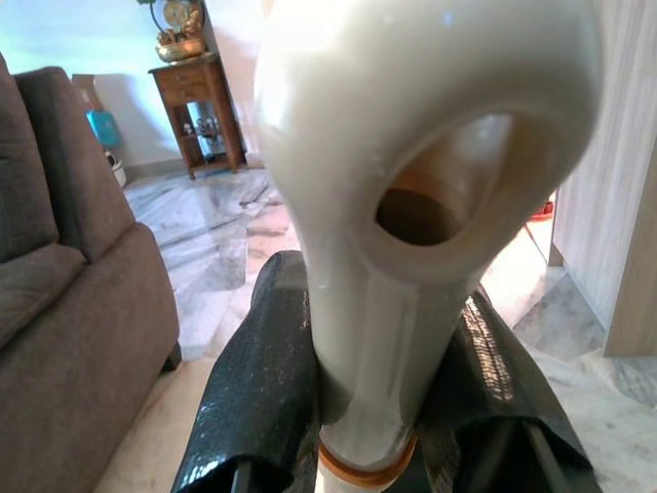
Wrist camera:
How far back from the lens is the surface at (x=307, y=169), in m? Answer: 0.067
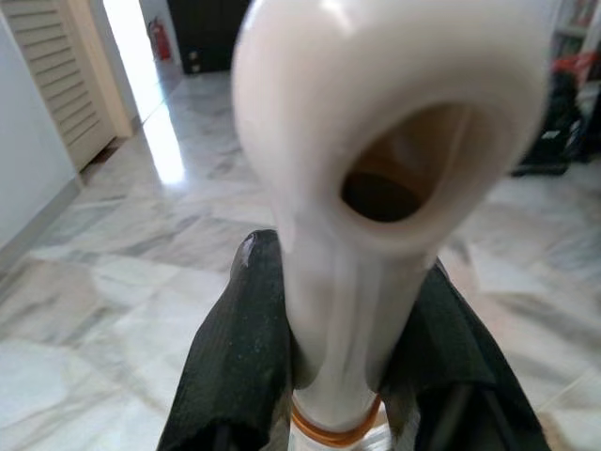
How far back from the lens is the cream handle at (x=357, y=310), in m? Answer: 0.057
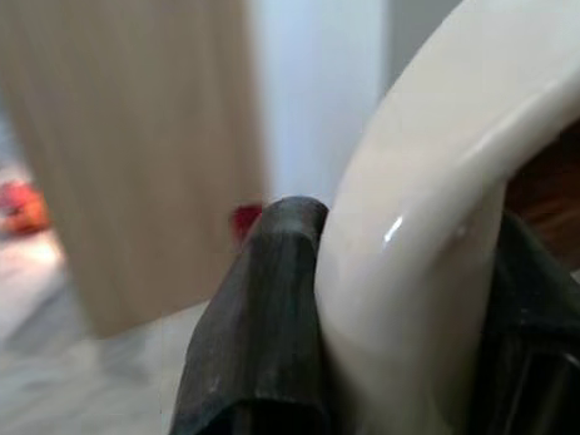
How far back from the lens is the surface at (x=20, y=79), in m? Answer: 0.859
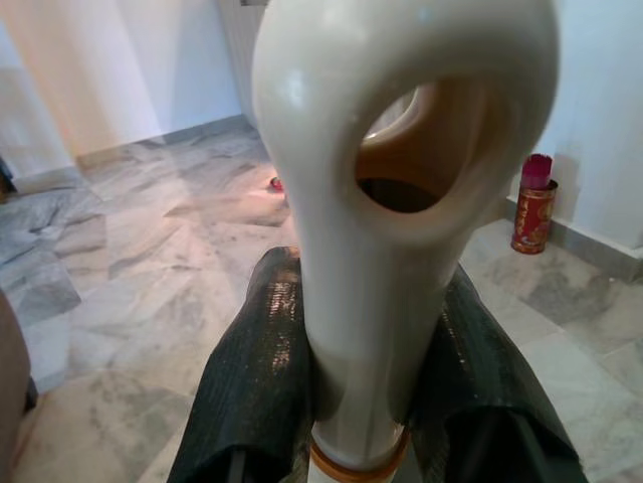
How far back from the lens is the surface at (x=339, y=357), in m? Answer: 0.061
